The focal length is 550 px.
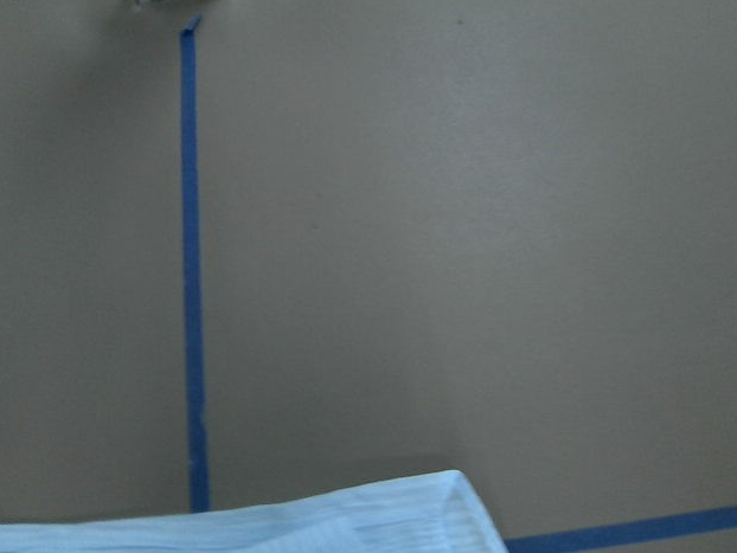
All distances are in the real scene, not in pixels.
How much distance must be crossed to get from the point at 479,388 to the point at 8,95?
1.182ft

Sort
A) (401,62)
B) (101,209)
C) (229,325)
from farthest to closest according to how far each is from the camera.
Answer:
(401,62) → (101,209) → (229,325)

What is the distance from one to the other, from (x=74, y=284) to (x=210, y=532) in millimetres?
162

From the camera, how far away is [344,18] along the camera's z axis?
1.235 feet

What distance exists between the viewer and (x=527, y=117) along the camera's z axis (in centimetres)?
34.5

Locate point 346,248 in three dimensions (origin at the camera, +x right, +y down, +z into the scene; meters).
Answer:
(-0.013, -0.017, 0.321)

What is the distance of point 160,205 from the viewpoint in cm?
33.6

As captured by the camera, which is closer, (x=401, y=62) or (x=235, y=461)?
(x=235, y=461)

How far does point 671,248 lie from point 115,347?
32.0cm

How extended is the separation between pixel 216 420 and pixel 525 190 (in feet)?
0.724

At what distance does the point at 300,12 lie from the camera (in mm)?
380

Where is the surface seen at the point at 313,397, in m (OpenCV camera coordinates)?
(-0.030, 0.065, 0.294)

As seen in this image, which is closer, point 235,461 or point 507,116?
point 235,461

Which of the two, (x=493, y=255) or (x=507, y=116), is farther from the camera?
(x=507, y=116)

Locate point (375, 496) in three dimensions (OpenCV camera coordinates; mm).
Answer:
(3, 109, 270)

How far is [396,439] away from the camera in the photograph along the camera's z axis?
0.935 ft

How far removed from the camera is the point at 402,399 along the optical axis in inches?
11.48

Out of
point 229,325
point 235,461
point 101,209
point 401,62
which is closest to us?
point 235,461

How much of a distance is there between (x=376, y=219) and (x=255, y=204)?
2.92 inches

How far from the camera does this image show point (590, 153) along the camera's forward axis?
0.334m

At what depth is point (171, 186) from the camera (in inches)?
13.39

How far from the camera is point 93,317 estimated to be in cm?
31.5

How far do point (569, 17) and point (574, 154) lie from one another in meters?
0.107
